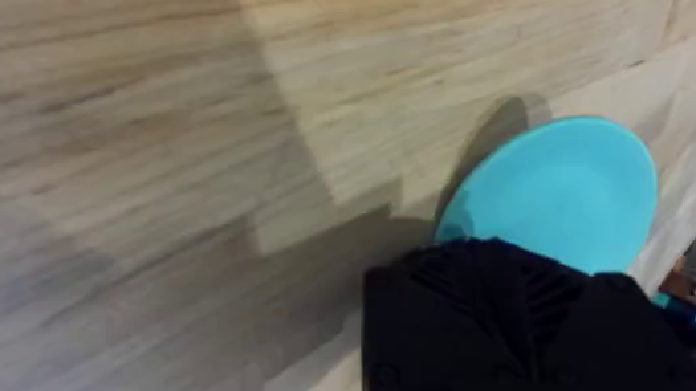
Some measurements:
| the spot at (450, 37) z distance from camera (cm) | 15.9 |
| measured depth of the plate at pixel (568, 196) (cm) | 21.2 |
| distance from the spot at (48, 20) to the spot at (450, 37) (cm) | 11.6 |
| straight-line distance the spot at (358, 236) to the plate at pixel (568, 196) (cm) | 10.6 |
